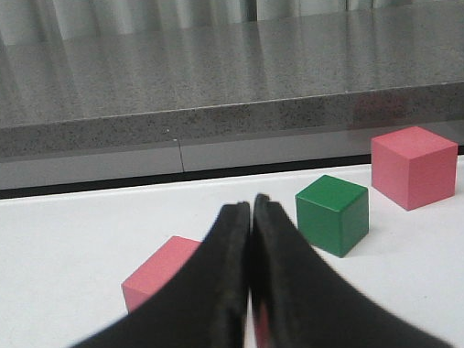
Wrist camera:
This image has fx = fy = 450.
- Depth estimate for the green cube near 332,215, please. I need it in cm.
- 39.4 cm.
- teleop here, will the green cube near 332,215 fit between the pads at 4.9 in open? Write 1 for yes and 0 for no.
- 1
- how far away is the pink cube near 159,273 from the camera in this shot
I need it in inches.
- 12.7 in.
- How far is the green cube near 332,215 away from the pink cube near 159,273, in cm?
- 15.7 cm.
